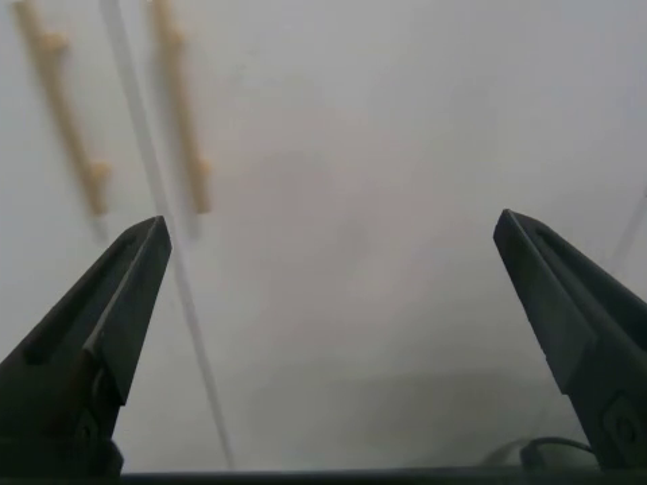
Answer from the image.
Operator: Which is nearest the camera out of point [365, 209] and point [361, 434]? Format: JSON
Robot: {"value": "point [365, 209]"}
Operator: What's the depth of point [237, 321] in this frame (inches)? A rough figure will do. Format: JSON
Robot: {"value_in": 17}
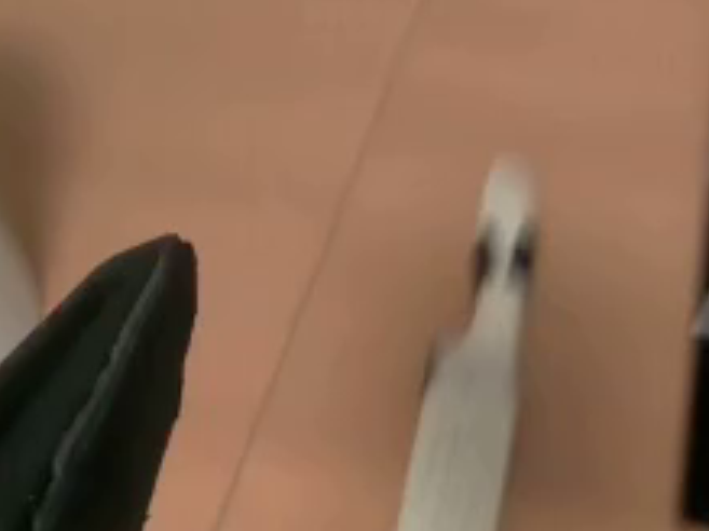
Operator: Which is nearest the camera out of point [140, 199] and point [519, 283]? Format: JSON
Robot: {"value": "point [519, 283]"}
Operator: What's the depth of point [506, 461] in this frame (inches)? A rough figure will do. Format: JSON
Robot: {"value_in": 18}
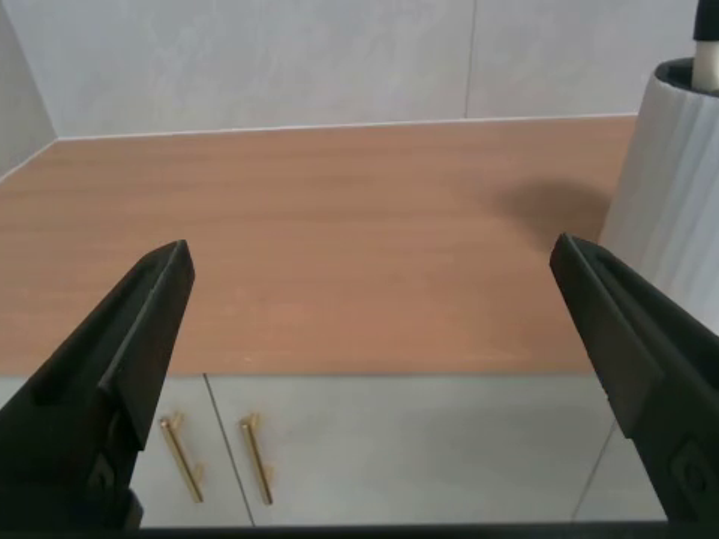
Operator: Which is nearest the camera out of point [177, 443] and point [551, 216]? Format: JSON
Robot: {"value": "point [177, 443]"}
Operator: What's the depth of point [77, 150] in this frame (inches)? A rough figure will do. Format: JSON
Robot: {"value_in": 33}
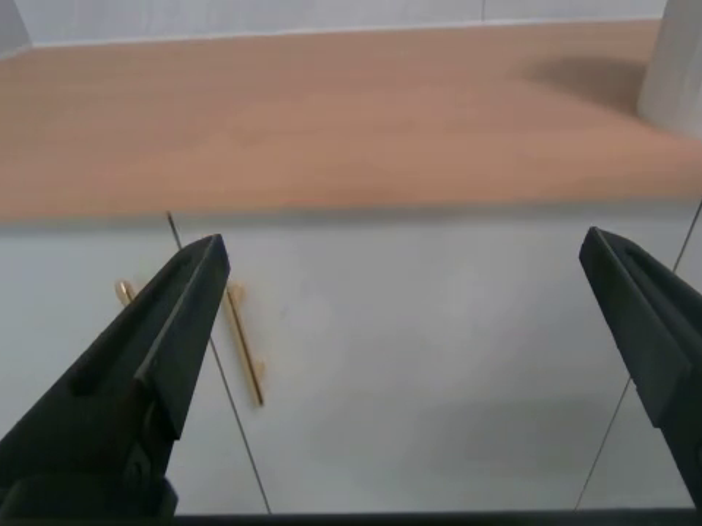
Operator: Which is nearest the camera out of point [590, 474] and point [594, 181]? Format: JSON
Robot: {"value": "point [594, 181]"}
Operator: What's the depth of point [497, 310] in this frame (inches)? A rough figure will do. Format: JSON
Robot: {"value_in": 15}
